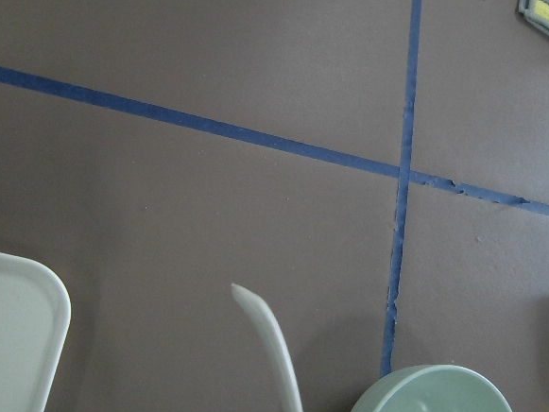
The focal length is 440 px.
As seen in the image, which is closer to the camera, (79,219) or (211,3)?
(79,219)

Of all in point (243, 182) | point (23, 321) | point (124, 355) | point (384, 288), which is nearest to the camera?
point (23, 321)

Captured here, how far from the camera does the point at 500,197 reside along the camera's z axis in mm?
397

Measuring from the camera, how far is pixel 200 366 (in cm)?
29.0

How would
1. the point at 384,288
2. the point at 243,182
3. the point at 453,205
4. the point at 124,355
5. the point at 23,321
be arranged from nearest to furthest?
the point at 23,321 < the point at 124,355 < the point at 243,182 < the point at 384,288 < the point at 453,205

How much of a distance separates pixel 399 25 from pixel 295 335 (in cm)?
27.3

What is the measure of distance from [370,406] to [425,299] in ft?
0.38

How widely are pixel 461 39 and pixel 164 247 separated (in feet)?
1.06

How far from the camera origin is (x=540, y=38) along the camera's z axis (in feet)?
1.45

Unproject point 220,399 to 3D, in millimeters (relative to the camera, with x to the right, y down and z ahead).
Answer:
(-36, 129, 291)

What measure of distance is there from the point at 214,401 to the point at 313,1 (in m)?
0.31

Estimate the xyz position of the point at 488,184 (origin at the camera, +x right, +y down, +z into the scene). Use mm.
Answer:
(191, -19, 394)

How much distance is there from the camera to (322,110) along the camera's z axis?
1.132ft

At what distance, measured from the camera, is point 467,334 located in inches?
14.43

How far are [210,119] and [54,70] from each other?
104 millimetres

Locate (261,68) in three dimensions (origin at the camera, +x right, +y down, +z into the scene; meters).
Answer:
(-0.010, -0.103, 0.331)

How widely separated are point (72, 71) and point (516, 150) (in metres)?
0.38

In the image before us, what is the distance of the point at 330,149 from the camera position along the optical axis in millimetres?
343

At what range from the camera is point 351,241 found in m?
0.34

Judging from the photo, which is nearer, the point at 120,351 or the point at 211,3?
the point at 120,351

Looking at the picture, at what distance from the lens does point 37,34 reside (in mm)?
280

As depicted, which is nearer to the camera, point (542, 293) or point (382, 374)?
point (382, 374)

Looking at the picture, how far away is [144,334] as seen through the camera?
280mm
